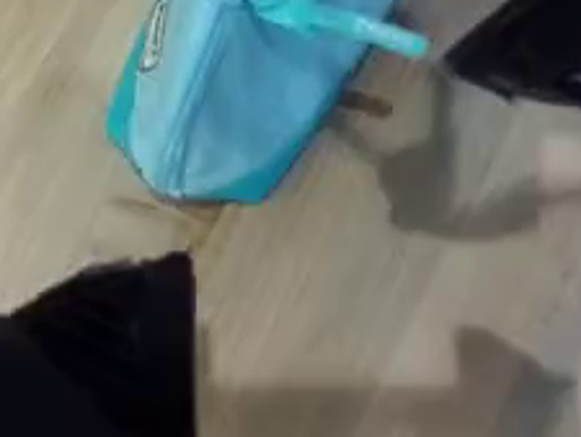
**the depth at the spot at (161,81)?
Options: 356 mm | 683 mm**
356 mm

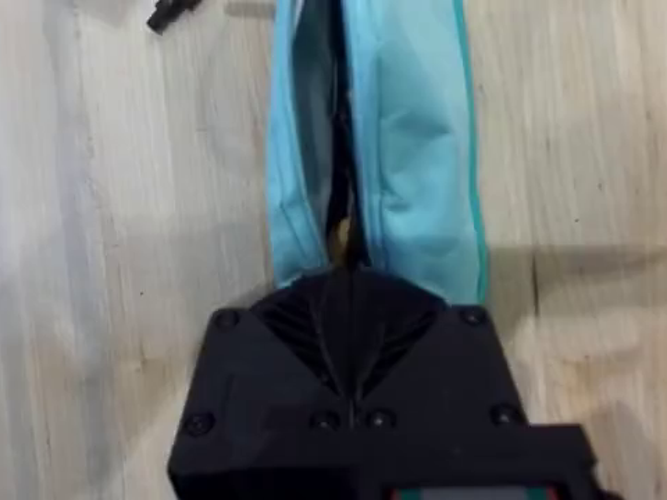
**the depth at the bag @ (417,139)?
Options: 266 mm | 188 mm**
188 mm

